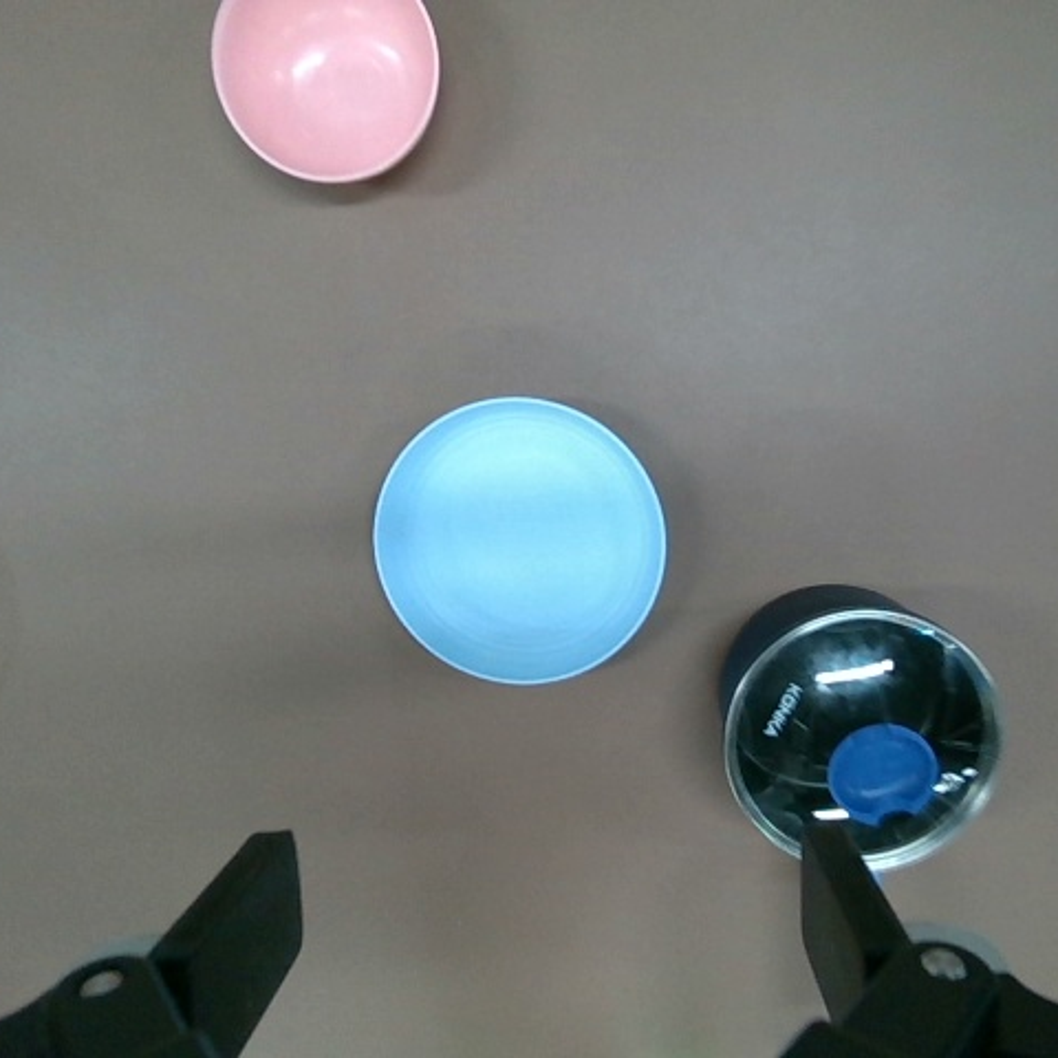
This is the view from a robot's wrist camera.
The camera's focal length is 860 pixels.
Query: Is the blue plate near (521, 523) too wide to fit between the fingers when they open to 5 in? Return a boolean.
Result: True
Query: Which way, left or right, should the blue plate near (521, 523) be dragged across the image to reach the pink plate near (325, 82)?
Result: left
